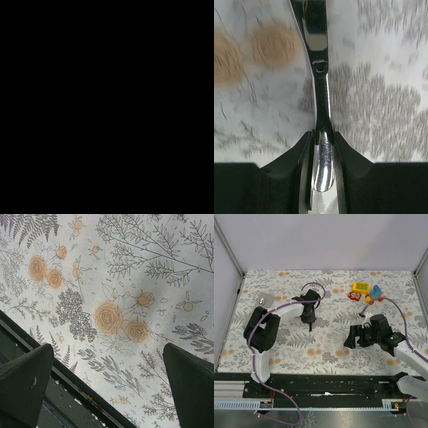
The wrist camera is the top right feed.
Q1. how much further does the gripper need to advance to be level with the silver utensil at (x=319, y=80)
Give it in mm. Roughly is fine.
A1. Something like 16 mm.

Q2. Could you tell me how far to the left or right the silver utensil at (x=319, y=80) is from the fingers? Give it in mm. Roughly is fine.
A2. 2 mm to the left to line up with the silver utensil at (x=319, y=80).

